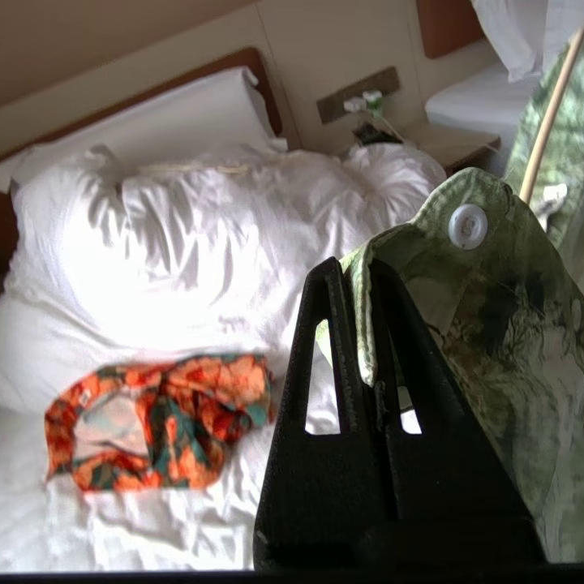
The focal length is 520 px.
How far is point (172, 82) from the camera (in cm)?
161.0
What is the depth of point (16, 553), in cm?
84.3
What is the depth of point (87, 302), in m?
0.98
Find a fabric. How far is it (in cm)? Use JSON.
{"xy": [150, 420], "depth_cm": 84.7}
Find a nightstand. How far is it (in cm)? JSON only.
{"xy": [456, 147], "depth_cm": 175.2}
